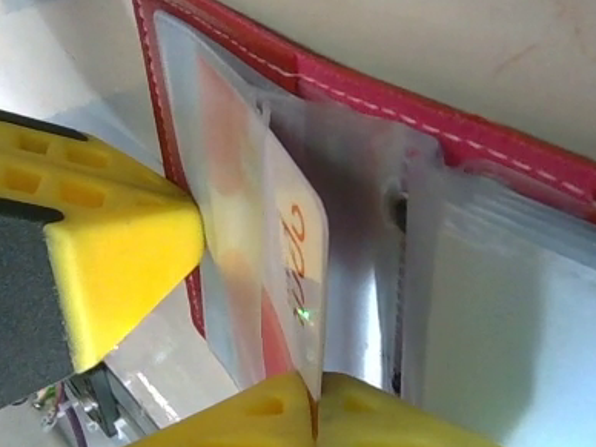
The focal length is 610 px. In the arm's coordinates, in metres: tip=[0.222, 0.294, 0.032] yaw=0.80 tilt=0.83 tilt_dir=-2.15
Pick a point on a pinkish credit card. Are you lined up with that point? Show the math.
Pinkish credit card: pixel (283, 234)
Going straight down, the gripper lands at: (390, 346)
Offset right in the image ≈ -0.015 m
Offset up in the image ≈ 0.021 m
Image right, in the arm's axes = (cos(yaw), sin(yaw)) = (cos(0.80), sin(0.80)) = (0.697, 0.717)
Image up, in the arm's axes = (-sin(yaw), cos(yaw)) = (-0.717, 0.697)
Move = offset right × image right + offset up × image up = -0.015 × (0.697, 0.717) + 0.021 × (-0.717, 0.697) = (-0.026, 0.004) m
New position = tip + move = (0.222, 0.294) + (-0.026, 0.004) = (0.196, 0.298) m
Distance to move = √((-0.026)² + 0.004²) = 0.026 m
Lined up (within 0.02 m)? 0.026 ≥ 0.02, so no
